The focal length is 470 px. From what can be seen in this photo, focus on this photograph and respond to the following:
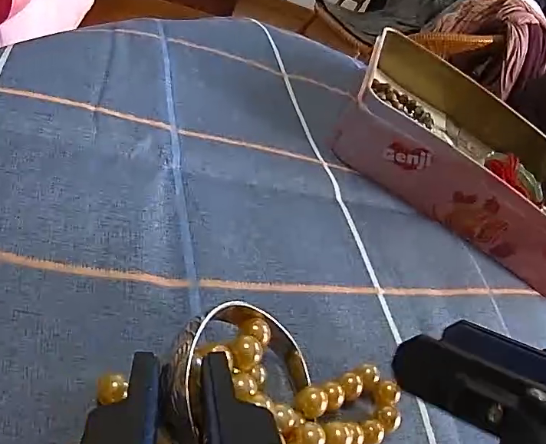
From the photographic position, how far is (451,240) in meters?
0.280

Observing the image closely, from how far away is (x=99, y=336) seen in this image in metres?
0.139

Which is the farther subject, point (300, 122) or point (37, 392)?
point (300, 122)

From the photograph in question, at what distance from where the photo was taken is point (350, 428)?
147 millimetres

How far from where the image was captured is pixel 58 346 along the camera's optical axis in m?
0.128

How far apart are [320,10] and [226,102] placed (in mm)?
1129

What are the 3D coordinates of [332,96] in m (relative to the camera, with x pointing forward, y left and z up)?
(0.341, -0.046, 0.092)

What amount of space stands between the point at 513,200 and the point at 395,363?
0.176 m

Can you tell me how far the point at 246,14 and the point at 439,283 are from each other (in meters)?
2.164

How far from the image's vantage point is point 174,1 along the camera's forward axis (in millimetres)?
1955

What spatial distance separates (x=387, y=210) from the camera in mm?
270

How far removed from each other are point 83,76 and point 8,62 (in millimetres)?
40

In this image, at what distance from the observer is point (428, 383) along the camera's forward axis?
0.132 meters

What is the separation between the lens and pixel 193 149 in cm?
22.6

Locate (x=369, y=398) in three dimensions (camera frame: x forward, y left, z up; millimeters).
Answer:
(170, -39, -66)

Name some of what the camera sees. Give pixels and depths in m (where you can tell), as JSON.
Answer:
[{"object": "pink jewelry tin", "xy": [462, 191], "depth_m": 0.273}, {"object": "silver bangle", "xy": [251, 321]}, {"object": "blue checked cloth", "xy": [48, 207], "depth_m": 0.161}]

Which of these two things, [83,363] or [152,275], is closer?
[83,363]

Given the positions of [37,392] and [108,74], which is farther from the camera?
[108,74]
